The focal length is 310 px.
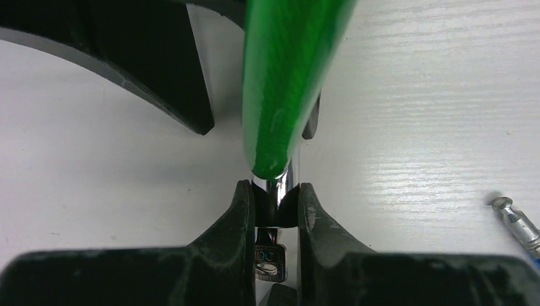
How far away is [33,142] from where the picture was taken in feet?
0.676

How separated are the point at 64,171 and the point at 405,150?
206 millimetres

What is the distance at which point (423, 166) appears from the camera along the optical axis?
0.509ft

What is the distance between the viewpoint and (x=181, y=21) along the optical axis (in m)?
0.141

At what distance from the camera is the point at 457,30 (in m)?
0.144

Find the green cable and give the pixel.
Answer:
[291, 61]

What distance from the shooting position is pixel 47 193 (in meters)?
0.209

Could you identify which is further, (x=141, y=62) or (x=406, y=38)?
(x=406, y=38)

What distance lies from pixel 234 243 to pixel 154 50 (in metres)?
0.087

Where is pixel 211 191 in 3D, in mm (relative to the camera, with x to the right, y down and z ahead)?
(-33, 22, 183)

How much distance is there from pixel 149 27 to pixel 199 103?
1.75 inches

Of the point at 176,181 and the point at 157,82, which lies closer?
the point at 157,82

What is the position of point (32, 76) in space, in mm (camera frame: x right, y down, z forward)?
(-148, -47, 200)

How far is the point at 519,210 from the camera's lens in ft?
0.485

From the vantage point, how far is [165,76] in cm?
13.4

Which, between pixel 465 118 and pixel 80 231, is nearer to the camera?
pixel 465 118

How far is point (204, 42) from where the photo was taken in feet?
0.565

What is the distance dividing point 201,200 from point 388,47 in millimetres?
131
